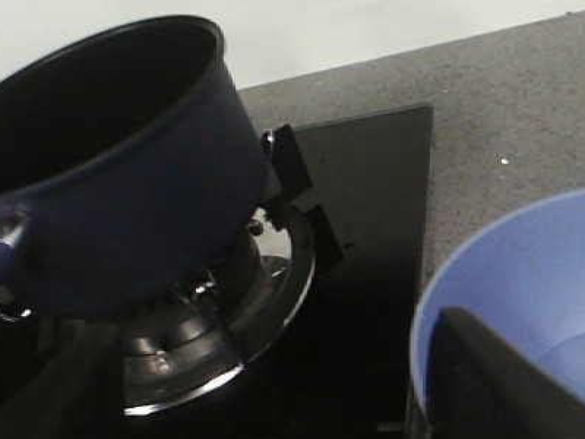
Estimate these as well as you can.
Operator: Find the distance between the pot @ [142, 204] and the camera.
Robot: It's roughly 32.0 centimeters from the lens.
Operator: Camera distance of point [104, 224]?
Robot: Roughly 31.8 centimeters.
Operator: depth of point [512, 44]
Robot: Maybe 55.1 centimeters.
Operator: I need the actual distance from point [104, 224] to point [356, 392], not the on-screen one.
Robot: Looks like 14.1 centimeters.
Operator: For this photo, is point [120, 404] or the blue bowl @ [565, 204] closer to the camera?
Robot: Point [120, 404], it seems.
Operator: Give me the range from the camera to point [261, 44].
Robot: Estimated at 63.0 centimeters.
